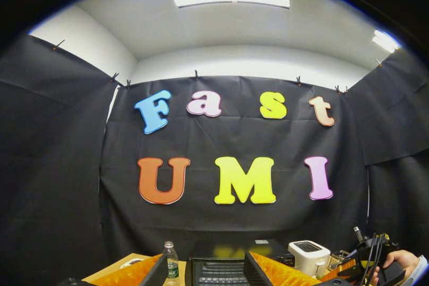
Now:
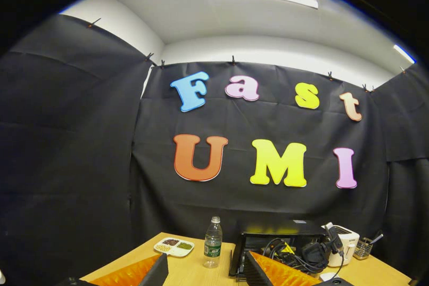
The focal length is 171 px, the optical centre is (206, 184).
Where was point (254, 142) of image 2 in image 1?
[217, 160]
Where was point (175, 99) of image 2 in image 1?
[139, 121]
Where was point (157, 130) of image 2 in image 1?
[122, 154]
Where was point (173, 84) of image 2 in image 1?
[137, 106]
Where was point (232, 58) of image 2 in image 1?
[195, 73]
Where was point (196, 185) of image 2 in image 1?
[160, 208]
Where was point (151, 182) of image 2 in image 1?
[119, 206]
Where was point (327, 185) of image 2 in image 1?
[298, 198]
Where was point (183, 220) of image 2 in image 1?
[151, 241]
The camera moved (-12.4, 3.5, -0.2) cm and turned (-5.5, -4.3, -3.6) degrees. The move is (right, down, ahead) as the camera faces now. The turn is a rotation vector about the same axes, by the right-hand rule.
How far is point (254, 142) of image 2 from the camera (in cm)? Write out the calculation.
In image 1: (217, 160)
Lens distortion: too large to triangulate
Estimated depth ≈ 87.4 cm
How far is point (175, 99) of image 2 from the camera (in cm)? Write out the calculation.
In image 1: (139, 121)
Lens distortion: too large to triangulate
Estimated depth ≈ 91.8 cm
